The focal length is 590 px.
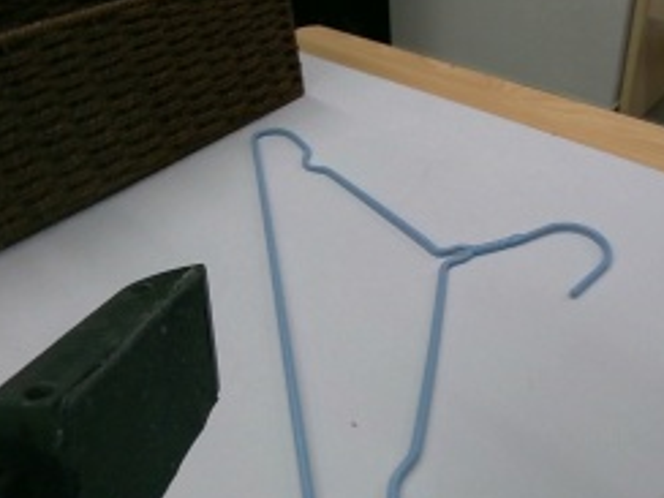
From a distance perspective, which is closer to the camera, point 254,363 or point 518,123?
point 254,363

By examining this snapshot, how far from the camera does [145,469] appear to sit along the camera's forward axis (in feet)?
0.255

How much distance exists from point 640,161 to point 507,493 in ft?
0.981

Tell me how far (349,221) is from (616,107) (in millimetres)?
1290

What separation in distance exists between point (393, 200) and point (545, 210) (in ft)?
0.337

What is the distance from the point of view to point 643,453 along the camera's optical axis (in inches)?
9.31

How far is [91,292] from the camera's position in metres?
0.379

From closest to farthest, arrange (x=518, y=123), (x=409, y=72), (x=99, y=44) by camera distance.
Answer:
(x=99, y=44), (x=518, y=123), (x=409, y=72)

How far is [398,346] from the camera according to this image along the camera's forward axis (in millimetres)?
306

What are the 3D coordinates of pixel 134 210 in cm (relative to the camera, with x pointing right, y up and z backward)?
(-13.6, 2.7, -44.1)

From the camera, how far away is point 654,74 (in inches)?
56.66

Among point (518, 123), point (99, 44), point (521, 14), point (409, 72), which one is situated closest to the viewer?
point (99, 44)

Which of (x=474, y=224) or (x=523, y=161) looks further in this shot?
(x=523, y=161)

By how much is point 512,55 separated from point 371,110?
1179 mm

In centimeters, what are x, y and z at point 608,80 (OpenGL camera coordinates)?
(68.5, 42.1, -138.6)

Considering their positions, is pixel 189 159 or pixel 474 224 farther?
pixel 189 159

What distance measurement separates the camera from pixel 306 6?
1504 millimetres

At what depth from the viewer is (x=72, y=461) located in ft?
0.213

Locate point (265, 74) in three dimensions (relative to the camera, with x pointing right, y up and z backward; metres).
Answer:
(-0.053, 0.144, -0.504)

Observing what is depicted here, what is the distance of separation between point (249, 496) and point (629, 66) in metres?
1.420

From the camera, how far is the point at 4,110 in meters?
0.392

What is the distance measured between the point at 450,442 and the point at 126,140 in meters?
0.317

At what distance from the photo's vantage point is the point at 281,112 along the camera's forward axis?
1.721 feet
